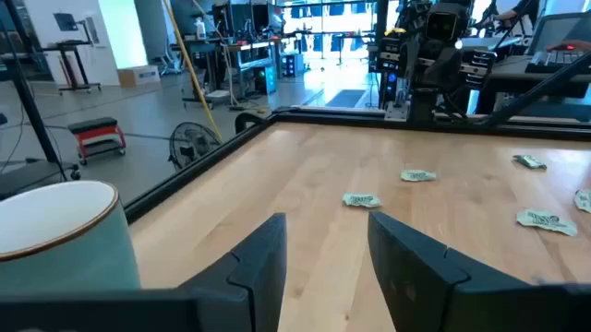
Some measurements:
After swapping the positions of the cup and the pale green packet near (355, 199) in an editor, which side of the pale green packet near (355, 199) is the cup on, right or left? right
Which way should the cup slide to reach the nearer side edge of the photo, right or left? left
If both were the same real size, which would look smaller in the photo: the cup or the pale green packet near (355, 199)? the pale green packet
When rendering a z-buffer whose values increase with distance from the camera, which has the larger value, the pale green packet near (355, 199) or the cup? the pale green packet
